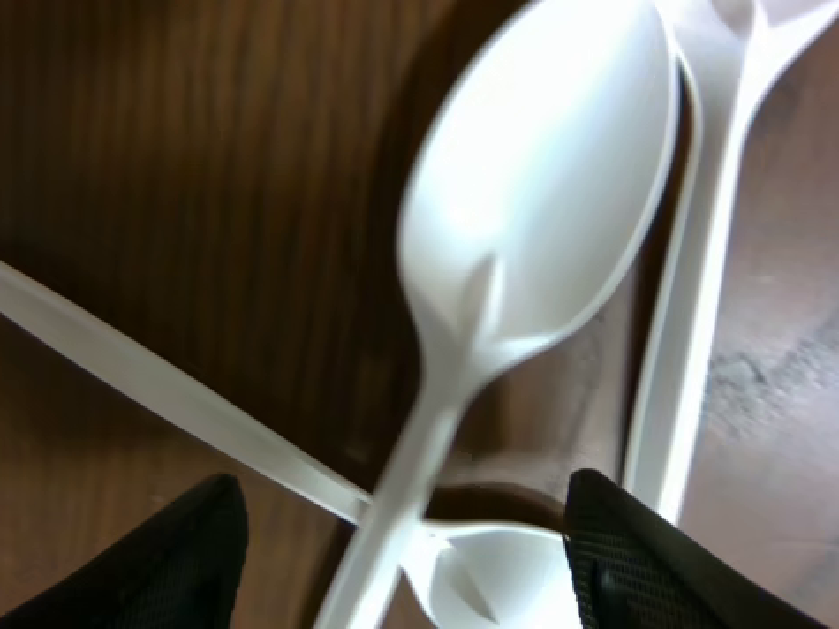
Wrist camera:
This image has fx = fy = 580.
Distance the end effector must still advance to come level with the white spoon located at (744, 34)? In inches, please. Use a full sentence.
The axial distance from the jaws to the white spoon located at (744, 34) is 1.2 in.
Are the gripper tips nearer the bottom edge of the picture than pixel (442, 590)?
No.
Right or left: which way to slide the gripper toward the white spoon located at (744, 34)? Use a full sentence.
Horizontally, the white spoon located at (744, 34) is offset from the gripper to the right.
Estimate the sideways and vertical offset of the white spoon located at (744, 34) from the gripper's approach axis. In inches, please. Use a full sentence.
The in-plane displacement from the gripper axis to the white spoon located at (744, 34) amounts to 2.2 in right and 2.9 in up.
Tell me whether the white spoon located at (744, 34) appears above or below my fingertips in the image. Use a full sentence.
In the image, the white spoon located at (744, 34) is above the fingertips.
